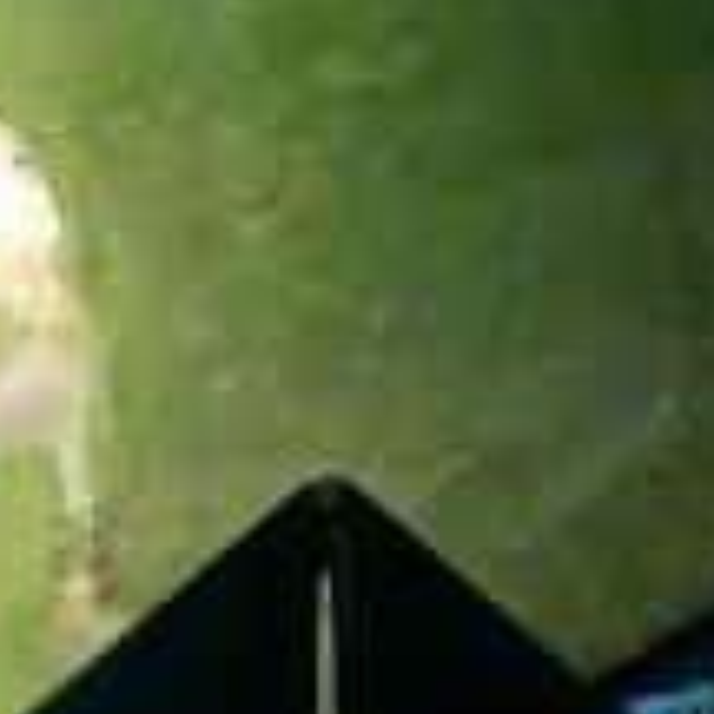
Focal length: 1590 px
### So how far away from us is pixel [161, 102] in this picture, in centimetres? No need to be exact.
approximately 33 cm

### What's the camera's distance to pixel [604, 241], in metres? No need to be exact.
approximately 0.39 m

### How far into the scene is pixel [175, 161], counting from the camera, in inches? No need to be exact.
approximately 13 in

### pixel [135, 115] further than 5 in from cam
yes

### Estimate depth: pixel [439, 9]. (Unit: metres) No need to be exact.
approximately 0.36 m

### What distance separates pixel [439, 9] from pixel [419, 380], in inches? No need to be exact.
approximately 3 in

